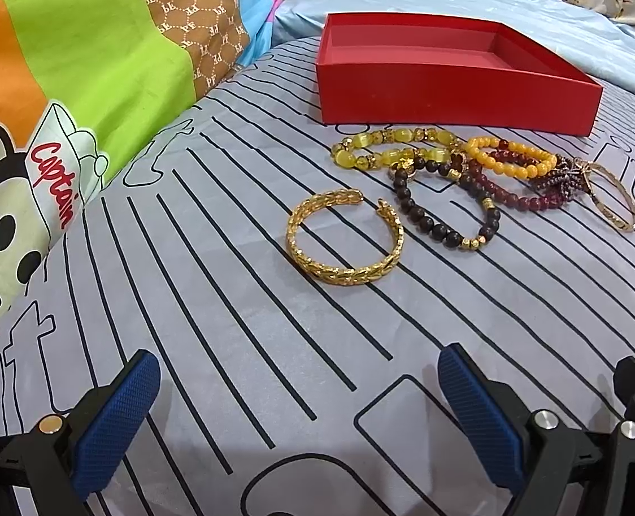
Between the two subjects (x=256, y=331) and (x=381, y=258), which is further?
(x=381, y=258)

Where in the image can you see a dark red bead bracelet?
(522, 192)

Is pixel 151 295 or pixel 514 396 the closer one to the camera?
pixel 514 396

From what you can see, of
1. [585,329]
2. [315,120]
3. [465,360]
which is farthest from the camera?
[315,120]

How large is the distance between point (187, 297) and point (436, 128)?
20.9cm

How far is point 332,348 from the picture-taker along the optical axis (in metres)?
0.137

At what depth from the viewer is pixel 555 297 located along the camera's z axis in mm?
139

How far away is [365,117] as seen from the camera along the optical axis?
0.242m

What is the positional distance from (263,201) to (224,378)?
106 millimetres

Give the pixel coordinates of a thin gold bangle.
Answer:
[616,198]

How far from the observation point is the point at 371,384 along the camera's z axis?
125 millimetres

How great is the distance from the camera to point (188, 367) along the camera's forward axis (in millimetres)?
134

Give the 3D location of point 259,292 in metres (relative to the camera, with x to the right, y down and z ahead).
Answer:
(-0.027, 0.016, 0.158)

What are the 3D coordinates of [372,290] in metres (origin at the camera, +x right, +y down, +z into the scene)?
(0.024, 0.014, 0.153)

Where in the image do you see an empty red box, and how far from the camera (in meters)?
[457, 76], 0.207 meters

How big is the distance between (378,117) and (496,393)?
0.213 metres

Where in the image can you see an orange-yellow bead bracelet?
[511,155]

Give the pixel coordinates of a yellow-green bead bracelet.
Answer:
[381,150]

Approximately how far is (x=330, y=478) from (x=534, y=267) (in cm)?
13.5

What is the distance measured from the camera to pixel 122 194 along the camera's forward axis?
21.8cm

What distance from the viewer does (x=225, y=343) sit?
14.1 centimetres

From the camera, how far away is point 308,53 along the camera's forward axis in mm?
390

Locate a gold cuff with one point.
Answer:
[344, 237]
